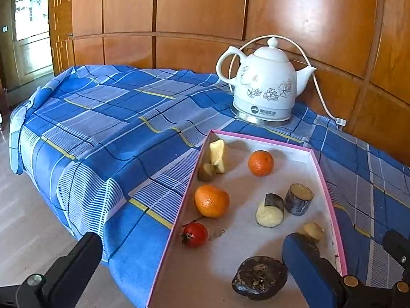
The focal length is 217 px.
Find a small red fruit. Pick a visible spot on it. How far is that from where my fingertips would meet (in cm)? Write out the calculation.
Where the fingertips would meet: pixel (191, 226), depth ≈ 13.1 cm
Small red fruit: pixel (194, 234), depth ≈ 21.1 cm
Ahead = object depth - fingertip depth = 21.1 - 13.1 = 8.0 cm
Right of the fingertips ≈ 0.2 cm
Down from the fingertips ≈ 2.9 cm
Distance = sqrt(ahead^2 + right^2 + down^2) = sqrt(8.0^2 + 0.2^2 + 2.9^2) = 8.5 cm
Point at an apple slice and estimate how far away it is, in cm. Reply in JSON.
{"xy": [218, 155], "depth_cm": 30.6}
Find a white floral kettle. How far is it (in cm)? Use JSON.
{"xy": [264, 89], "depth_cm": 41.3}
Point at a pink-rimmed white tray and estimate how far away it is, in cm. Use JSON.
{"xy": [299, 168], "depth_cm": 33.8}
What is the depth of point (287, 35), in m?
0.483
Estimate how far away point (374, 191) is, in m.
0.308
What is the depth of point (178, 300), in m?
0.173
